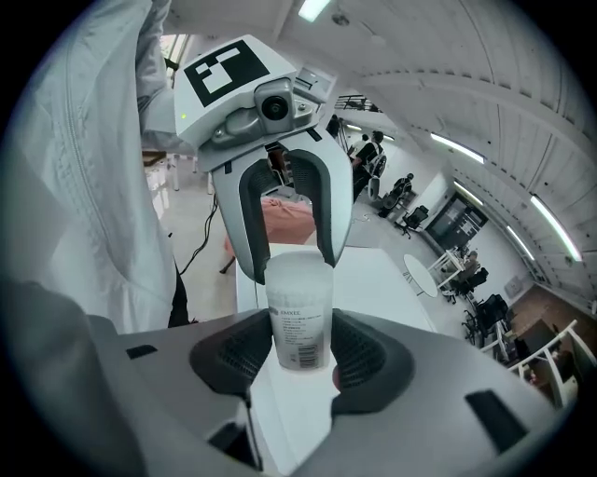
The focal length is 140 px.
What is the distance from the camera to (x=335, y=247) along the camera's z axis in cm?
10.6

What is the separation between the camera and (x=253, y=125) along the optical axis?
0.296ft

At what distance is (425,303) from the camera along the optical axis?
2.05 metres

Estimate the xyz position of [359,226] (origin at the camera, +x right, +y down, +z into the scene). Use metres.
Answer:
(1.368, -0.342, 3.224)

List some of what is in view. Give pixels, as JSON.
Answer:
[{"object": "swab container", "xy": [299, 289]}]

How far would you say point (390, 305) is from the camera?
19.71 inches

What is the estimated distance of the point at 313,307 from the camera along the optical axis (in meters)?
0.09

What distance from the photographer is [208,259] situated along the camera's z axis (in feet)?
4.38

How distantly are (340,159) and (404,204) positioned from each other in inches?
225.52

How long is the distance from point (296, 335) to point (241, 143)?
0.505 feet

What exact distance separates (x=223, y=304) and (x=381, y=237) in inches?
141.37

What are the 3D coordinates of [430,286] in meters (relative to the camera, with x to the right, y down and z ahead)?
(1.262, 0.446, 1.073)

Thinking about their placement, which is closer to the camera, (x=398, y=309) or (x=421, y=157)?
(x=398, y=309)

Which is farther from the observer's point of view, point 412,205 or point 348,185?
point 412,205

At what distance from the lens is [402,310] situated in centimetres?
50.0

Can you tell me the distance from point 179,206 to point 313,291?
7.975 feet

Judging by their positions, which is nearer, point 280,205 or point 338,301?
point 338,301

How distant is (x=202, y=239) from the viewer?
1.47 m
